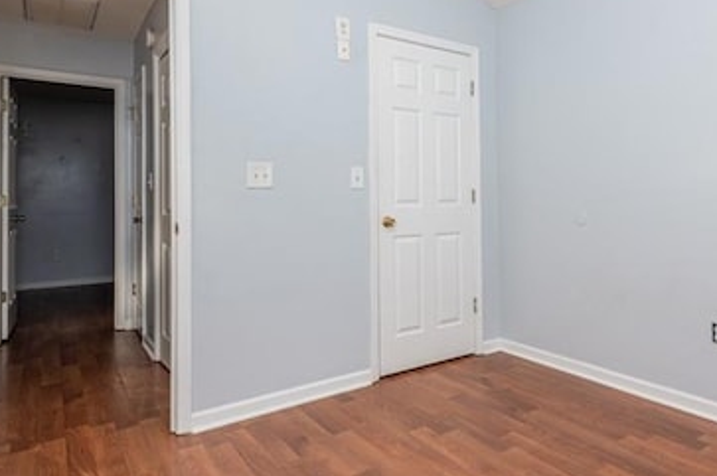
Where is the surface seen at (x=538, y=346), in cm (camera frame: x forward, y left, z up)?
(324, -115, -68)

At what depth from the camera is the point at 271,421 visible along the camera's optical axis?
2541mm

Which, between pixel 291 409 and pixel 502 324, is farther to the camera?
pixel 502 324

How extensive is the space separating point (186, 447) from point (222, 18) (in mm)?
1909

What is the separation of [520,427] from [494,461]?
0.34 m

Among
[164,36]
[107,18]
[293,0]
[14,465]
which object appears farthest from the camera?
[107,18]

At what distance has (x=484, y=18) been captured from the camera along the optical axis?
11.0 feet

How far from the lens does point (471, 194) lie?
338cm

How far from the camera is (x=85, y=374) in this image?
11.0 ft

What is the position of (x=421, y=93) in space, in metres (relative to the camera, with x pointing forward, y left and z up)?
(3.12, -0.40, 0.89)

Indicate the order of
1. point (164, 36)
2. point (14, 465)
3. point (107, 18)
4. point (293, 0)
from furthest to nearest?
point (107, 18) > point (164, 36) > point (293, 0) > point (14, 465)

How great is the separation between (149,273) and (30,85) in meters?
3.33

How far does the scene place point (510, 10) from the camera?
3.30m

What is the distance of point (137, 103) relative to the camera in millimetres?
4231

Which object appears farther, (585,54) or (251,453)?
(585,54)

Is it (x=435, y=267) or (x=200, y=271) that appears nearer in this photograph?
(x=200, y=271)

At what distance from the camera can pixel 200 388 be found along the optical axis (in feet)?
8.16

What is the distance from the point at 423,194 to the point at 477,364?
1113 millimetres

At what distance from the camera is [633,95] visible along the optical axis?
2.58 metres

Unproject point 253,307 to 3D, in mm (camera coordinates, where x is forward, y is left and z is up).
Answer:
(2607, 487, -326)

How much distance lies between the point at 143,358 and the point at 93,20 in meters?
2.45

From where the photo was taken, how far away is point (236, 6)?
8.18ft

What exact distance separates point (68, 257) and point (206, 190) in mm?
5447
